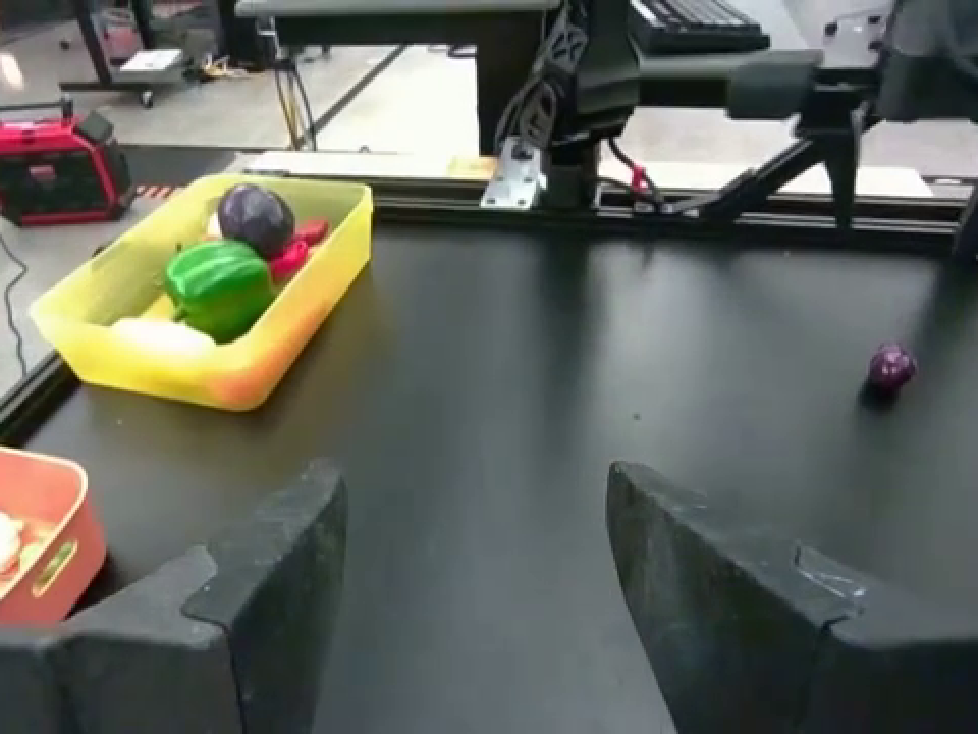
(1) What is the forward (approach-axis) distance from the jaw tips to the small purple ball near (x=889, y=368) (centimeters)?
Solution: 31.0 centimeters.
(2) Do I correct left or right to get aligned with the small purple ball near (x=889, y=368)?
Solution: Right.
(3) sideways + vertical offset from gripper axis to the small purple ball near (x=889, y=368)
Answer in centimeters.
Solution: 29.8 centimeters right, 8.8 centimeters down.
